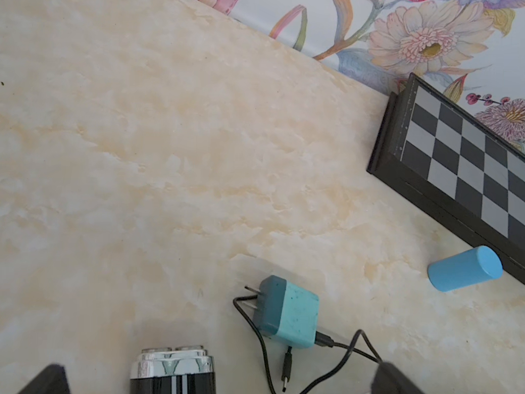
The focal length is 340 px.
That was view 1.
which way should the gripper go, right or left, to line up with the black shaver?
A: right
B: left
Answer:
B
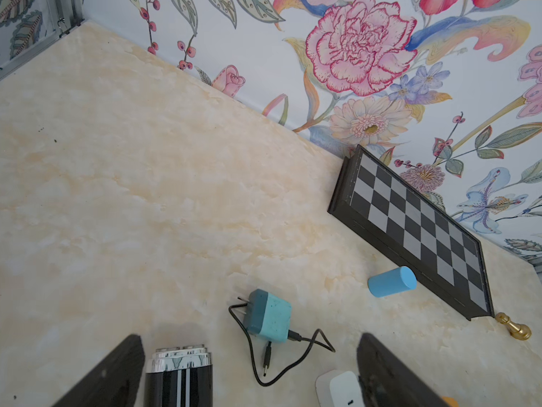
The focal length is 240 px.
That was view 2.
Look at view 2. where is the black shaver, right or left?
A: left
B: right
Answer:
A
